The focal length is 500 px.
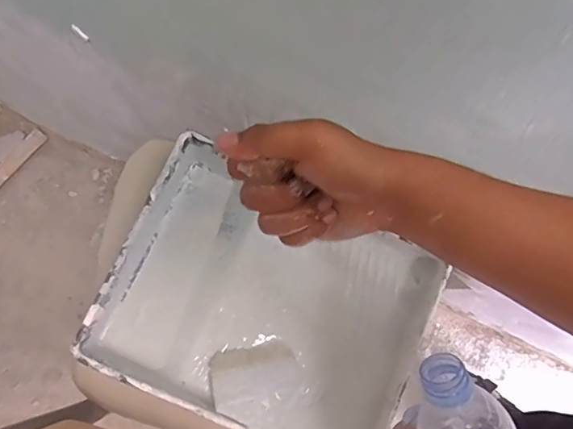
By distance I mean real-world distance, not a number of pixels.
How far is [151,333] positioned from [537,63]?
0.487m

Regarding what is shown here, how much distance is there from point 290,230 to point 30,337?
0.997 meters

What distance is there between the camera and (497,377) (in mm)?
1097

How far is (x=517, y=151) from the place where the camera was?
454mm

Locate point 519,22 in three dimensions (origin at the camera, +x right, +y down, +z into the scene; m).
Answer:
(0.154, -0.127, 0.336)

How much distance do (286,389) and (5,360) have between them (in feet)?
2.761

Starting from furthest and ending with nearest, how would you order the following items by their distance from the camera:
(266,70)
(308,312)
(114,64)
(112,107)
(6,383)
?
(6,383) → (112,107) → (114,64) → (308,312) → (266,70)

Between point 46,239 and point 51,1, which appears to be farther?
point 46,239

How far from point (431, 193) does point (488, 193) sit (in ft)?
0.121

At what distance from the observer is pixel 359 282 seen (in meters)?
0.608

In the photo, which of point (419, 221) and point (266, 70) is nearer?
point (419, 221)

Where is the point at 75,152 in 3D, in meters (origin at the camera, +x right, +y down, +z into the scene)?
(-0.514, -0.152, 1.210)

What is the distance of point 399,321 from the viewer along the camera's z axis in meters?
0.600

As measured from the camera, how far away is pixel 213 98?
63.6 cm

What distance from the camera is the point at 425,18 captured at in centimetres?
36.6

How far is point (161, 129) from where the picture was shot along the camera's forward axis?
2.709ft

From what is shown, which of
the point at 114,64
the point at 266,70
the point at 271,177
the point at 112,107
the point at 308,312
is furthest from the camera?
the point at 112,107

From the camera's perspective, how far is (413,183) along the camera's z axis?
324 mm

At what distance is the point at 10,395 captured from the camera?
3.469 feet

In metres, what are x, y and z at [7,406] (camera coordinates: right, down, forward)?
(-0.600, 0.413, 1.045)

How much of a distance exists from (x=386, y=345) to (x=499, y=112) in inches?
11.94

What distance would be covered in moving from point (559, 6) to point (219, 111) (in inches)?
17.19

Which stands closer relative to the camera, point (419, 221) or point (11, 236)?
point (419, 221)
